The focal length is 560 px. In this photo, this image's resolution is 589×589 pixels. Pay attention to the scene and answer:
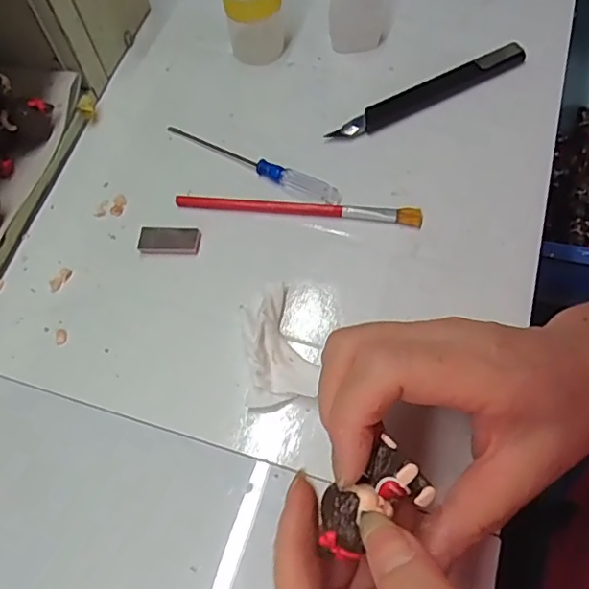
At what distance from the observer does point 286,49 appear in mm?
397

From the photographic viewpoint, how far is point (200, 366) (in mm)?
289

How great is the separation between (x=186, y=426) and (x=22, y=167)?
0.648 ft

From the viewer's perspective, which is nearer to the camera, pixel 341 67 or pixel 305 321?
pixel 305 321

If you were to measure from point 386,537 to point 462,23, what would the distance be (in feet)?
1.186

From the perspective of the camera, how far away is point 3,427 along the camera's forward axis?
11.09 inches

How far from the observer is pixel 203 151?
14.08 inches

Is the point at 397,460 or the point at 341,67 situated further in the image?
the point at 341,67

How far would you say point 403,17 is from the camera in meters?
0.398

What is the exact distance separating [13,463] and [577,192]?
2.343 feet

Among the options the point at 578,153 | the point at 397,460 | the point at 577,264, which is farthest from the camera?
the point at 578,153

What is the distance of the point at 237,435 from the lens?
27.1 cm

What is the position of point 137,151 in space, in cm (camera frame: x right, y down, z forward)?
(-10.2, -9.3, 36.4)

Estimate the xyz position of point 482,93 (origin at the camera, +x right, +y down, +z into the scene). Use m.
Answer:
(0.121, -0.130, 0.363)

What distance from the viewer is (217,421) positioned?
0.276 meters

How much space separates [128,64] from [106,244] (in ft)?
0.503

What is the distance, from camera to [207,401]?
0.282 meters

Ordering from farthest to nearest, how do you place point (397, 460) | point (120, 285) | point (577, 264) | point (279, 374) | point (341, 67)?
point (577, 264) > point (341, 67) > point (120, 285) > point (279, 374) > point (397, 460)

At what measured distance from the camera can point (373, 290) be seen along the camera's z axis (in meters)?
0.306

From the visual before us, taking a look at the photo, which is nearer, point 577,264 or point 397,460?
point 397,460

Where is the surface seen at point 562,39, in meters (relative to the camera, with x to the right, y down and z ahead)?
(0.185, -0.176, 0.386)

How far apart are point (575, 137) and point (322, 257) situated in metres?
0.620

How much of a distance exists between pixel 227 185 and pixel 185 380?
0.124 m
